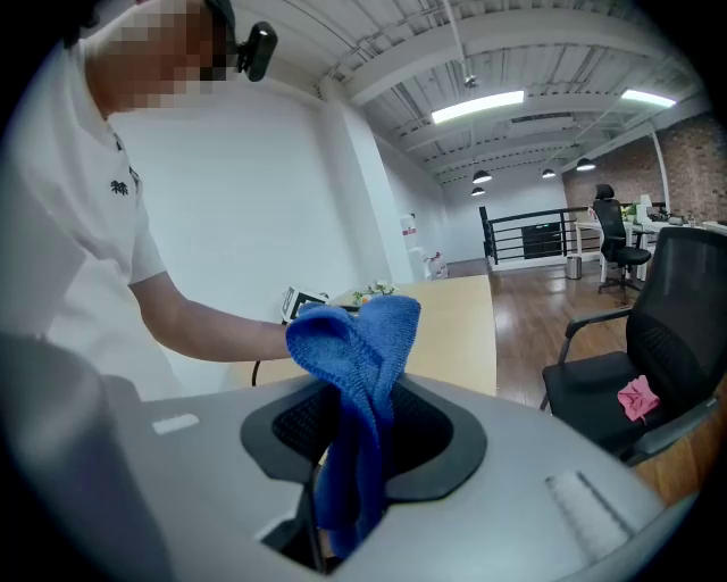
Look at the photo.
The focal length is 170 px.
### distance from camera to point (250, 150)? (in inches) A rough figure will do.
31

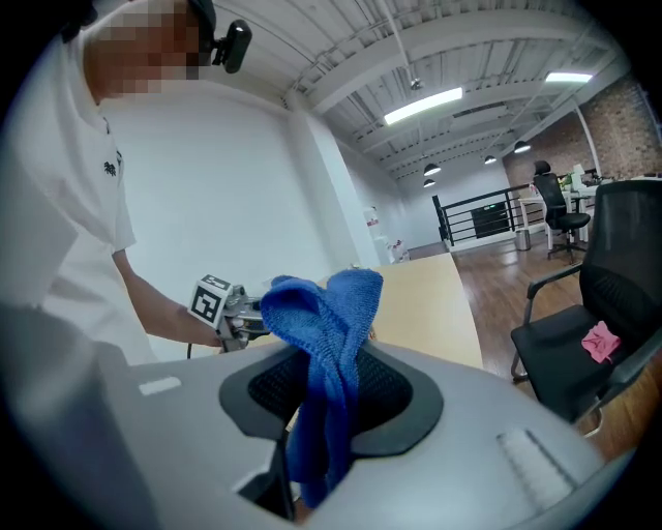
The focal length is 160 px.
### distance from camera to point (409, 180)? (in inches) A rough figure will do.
199

